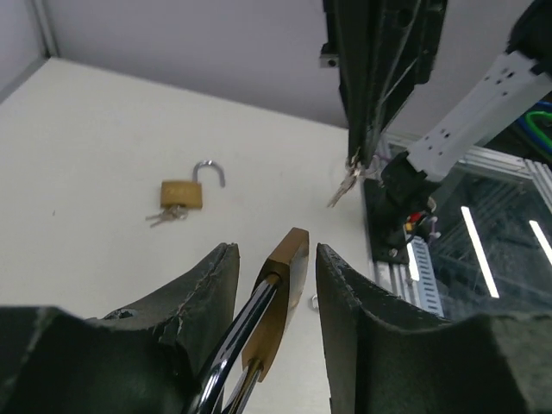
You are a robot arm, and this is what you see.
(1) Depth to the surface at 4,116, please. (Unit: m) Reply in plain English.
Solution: Maybe 0.599 m.
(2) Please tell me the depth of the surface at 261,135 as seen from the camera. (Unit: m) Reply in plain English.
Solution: It's about 0.730 m away.
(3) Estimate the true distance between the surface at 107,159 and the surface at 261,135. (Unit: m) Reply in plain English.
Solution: It's about 0.309 m.
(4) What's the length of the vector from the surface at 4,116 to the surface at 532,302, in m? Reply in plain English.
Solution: Around 1.025 m, point to point.
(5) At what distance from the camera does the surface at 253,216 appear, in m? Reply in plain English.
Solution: 0.589 m from the camera.
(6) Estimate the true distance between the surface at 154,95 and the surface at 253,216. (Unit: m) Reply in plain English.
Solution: About 0.375 m apart.
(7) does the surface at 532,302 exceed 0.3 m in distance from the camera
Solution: Yes.
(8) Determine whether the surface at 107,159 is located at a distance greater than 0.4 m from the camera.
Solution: Yes.
